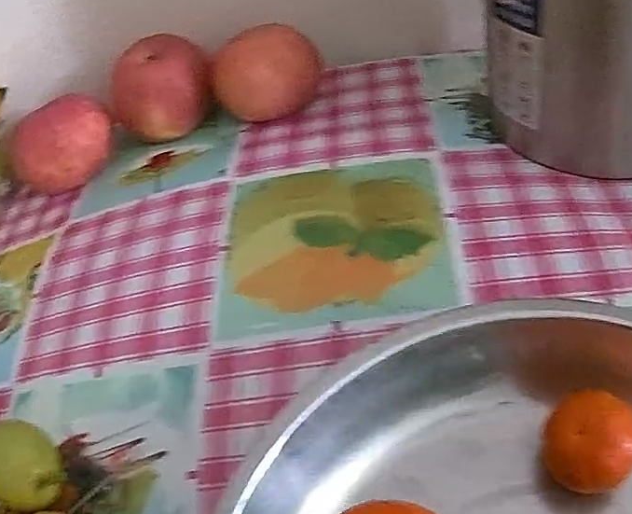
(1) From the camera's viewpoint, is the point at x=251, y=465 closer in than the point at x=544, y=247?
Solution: yes
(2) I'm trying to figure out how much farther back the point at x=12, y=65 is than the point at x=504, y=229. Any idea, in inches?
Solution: approx. 5.5 inches
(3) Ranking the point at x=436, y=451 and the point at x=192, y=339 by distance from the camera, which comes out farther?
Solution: the point at x=192, y=339
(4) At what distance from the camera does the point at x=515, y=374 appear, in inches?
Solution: approx. 8.1 inches
